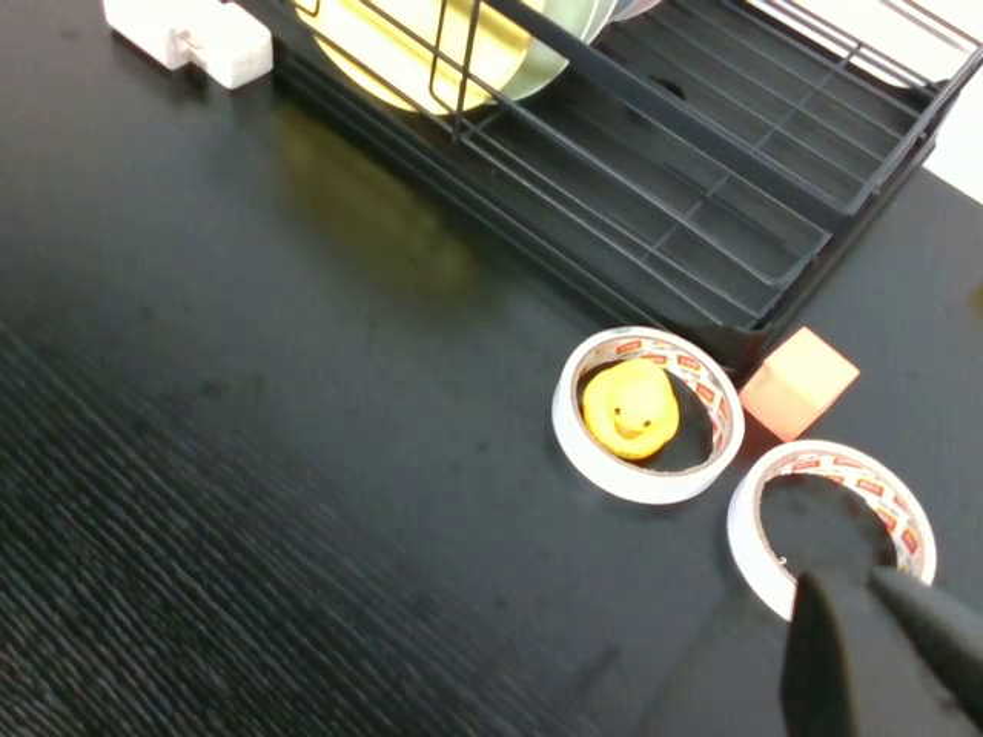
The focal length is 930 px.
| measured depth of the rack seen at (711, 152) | 0.406 meters |
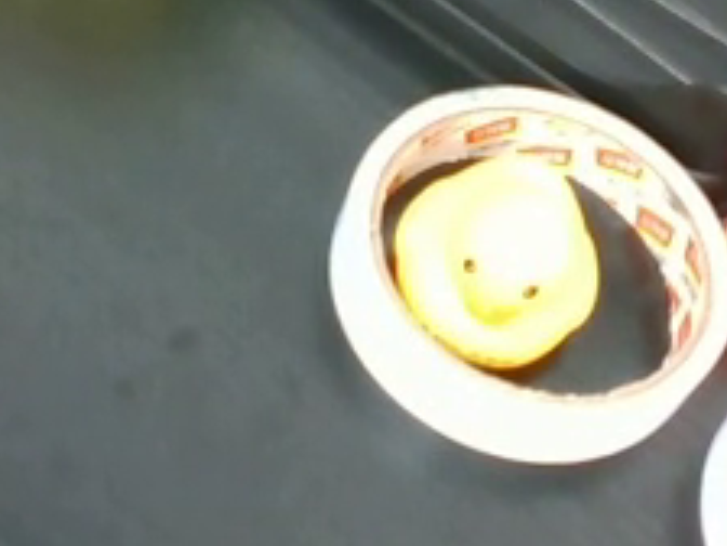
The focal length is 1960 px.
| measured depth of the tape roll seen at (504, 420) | 0.437 meters |
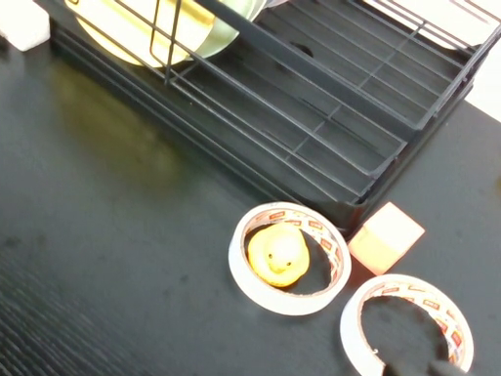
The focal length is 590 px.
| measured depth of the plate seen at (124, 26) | 0.519 meters |
